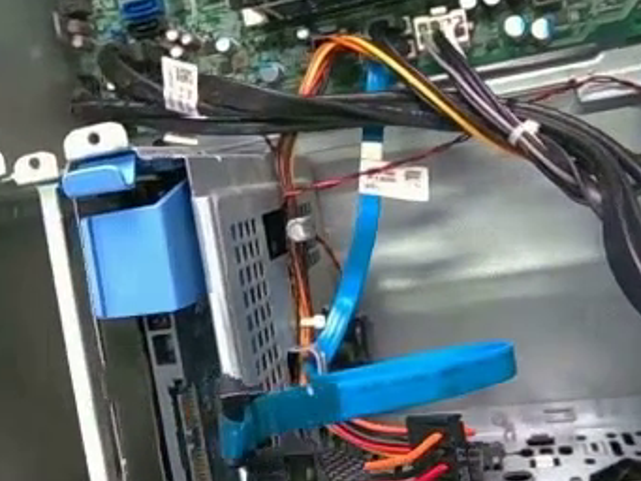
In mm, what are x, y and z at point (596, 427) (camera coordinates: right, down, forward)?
(110, 75, 315)

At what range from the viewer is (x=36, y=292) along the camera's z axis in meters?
0.278

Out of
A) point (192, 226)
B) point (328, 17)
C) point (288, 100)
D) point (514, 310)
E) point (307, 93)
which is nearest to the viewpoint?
point (192, 226)

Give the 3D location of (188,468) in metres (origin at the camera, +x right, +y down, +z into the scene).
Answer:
(-0.033, 0.058, 0.190)

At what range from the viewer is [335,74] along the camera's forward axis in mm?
284

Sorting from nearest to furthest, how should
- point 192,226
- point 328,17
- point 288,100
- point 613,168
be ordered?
point 192,226 < point 613,168 < point 288,100 < point 328,17

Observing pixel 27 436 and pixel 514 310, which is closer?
pixel 27 436

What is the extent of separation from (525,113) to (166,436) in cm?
15.1

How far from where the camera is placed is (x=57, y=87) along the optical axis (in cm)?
30.5

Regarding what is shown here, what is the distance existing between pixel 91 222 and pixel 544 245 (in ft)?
0.659

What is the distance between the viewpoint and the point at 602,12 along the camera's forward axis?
28.5 centimetres

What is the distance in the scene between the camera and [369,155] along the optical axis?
26.3 centimetres

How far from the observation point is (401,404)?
0.156 metres

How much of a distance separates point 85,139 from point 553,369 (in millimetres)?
224

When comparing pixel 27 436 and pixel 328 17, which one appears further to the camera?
pixel 328 17

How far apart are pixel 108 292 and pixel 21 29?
0.153m

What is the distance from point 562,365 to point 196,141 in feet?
0.581

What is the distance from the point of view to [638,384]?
316mm

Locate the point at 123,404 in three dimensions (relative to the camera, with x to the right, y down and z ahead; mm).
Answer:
(-51, 42, 192)

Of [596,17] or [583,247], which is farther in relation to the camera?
[583,247]

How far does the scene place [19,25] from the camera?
28.2 cm

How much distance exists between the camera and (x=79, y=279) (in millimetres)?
190

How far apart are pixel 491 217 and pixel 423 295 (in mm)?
44
